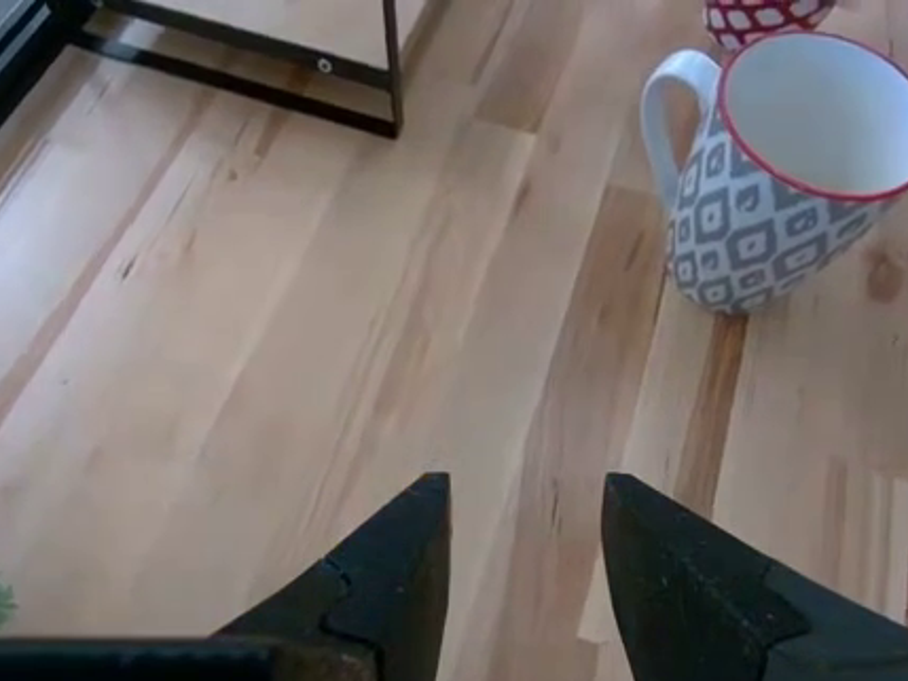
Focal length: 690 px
<question>Suppose the handle and a cup placed at the exact middle of the image trade positions. Which way does the handle travel, right or left?</question>
<answer>left</answer>
<question>Fill the blank with left or right so the sentence is incorrect for the camera view: 'The gripper is not to the ___ of the grey-and-white patterned mug.'</question>
<answer>left</answer>
<question>Before grasping, the arm should get the handle into the image centre. Should the camera yaw left or right?</question>
<answer>right</answer>
<question>Which half of the photo, right or left, would you crop off to get rid of the grey-and-white patterned mug?</question>
<answer>right</answer>
